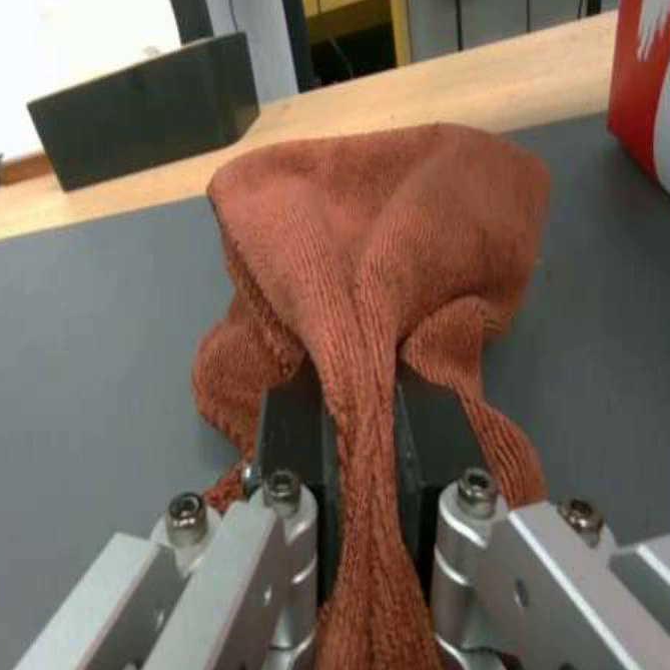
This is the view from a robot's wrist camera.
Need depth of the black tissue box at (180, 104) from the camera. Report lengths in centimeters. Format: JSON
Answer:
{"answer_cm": 52.3}
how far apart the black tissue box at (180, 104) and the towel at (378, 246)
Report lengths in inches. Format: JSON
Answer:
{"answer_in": 18.0}
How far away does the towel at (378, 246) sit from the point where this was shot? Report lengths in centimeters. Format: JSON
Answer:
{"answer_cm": 13.5}
